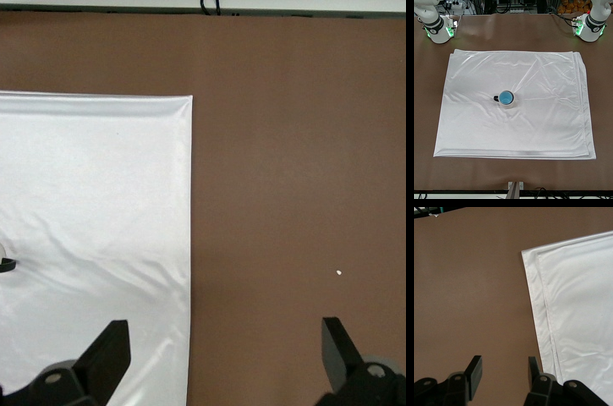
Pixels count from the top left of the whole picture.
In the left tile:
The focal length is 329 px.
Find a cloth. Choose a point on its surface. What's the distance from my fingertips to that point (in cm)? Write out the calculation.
Where the fingertips would meet: pixel (226, 323), depth ~ 16.4 cm
Cloth: pixel (78, 185), depth ~ 65.1 cm
Ahead = object depth - fingertip depth = 65.1 - 16.4 = 48.7 cm
Right of the fingertips ~ -32.9 cm
Down from the fingertips ~ -9.7 cm
Straight-line distance = sqrt(ahead**2 + right**2 + down**2) = sqrt(48.7**2 + (-32.9)**2 + (-9.7)**2) = 59.6 cm
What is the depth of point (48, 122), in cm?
64.8
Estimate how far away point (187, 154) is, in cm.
65.8
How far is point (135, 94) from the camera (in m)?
0.656
